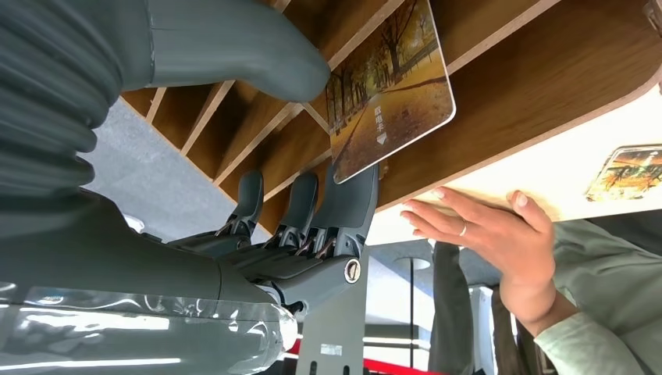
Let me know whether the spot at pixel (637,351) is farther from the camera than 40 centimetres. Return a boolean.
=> True
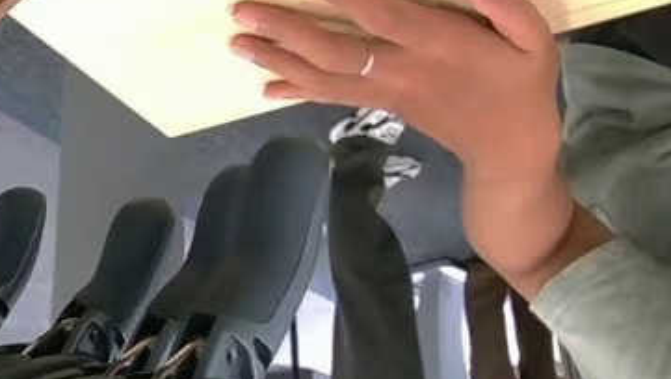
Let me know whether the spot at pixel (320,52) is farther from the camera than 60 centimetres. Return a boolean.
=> False
